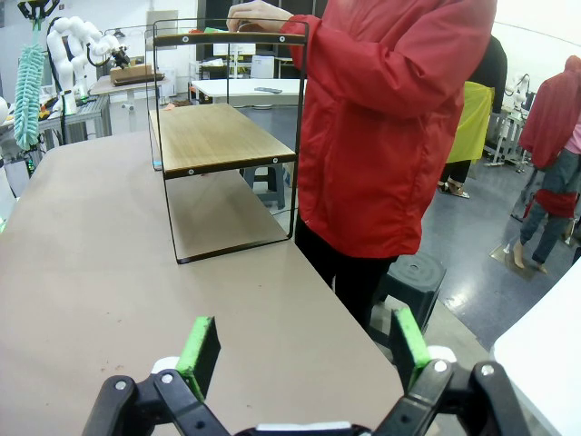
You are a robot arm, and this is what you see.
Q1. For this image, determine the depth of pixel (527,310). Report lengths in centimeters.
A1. 145.7 cm

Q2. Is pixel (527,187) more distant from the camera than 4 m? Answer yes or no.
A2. No

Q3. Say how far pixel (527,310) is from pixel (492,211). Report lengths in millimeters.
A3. 1211 mm

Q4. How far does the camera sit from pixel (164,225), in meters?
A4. 0.592 m

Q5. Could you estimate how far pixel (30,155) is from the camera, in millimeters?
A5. 1844 mm

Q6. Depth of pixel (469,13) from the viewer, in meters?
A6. 0.362 m

